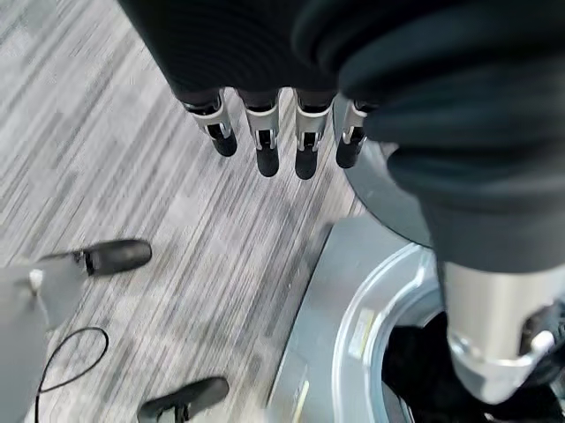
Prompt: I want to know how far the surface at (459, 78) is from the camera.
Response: 0.044 metres

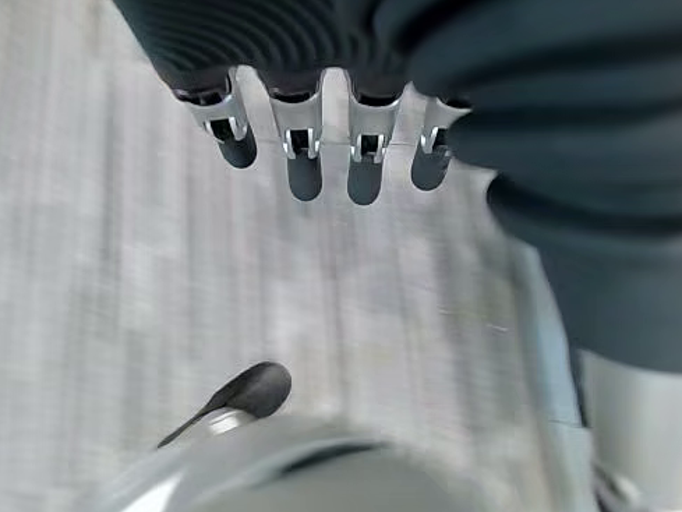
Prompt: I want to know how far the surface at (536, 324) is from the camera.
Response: 0.636 metres

